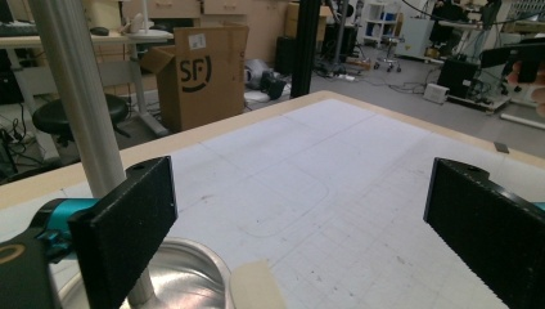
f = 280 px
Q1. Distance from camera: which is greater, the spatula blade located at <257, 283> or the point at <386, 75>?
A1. the point at <386, 75>

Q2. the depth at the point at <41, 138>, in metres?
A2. 1.537 m

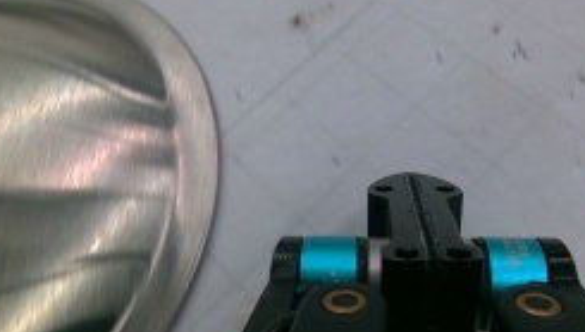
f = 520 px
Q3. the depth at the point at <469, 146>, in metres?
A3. 0.118 m

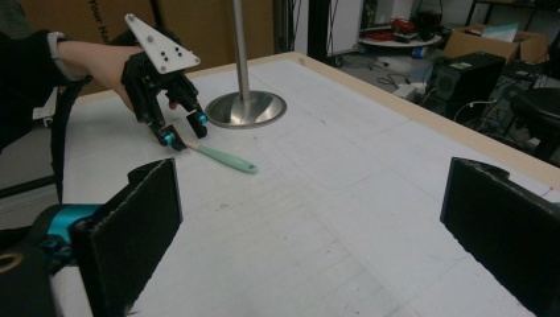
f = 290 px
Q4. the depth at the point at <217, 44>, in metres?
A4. 2.017 m

